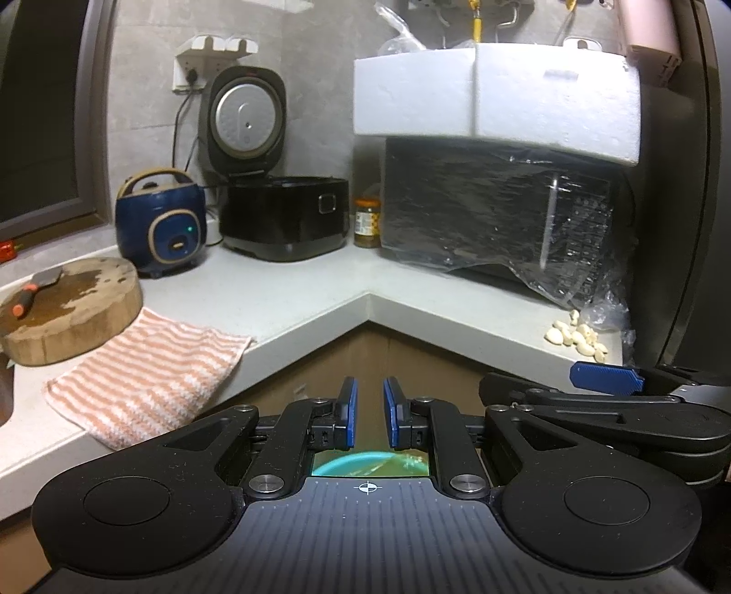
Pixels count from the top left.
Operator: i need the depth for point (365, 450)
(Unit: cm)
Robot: 70.1 cm.
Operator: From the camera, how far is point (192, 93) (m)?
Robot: 0.707 m.
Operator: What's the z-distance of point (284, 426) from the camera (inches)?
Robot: 3.3 in.
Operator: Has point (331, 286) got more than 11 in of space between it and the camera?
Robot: Yes.
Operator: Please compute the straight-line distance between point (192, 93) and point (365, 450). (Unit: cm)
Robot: 101.1 cm.
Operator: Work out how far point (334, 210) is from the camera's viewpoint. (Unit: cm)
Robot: 74.5 cm.
